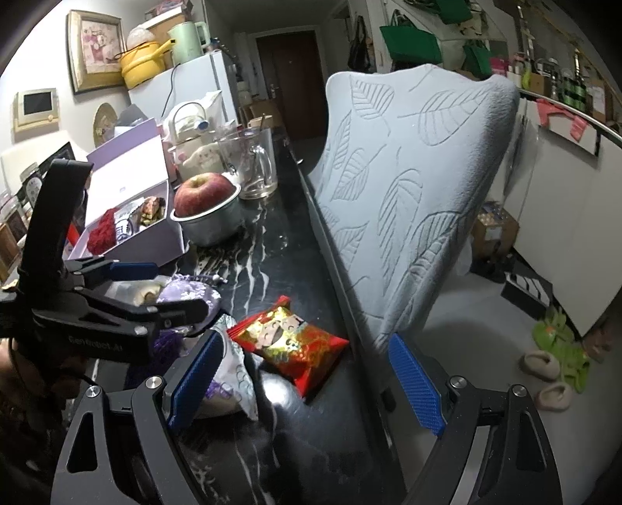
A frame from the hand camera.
1. I'm trying to tell which is farther from the camera, pixel 383,79 or pixel 164,150.
Pixel 164,150.
2. How far is pixel 103,272 from where the picture was taken?
Around 150 millimeters.
3. How far is pixel 301,68 from where the picture was taken?
Around 2754 millimeters.
4. How far is pixel 484,213 from where the picture was taken?
Around 1075 millimeters.
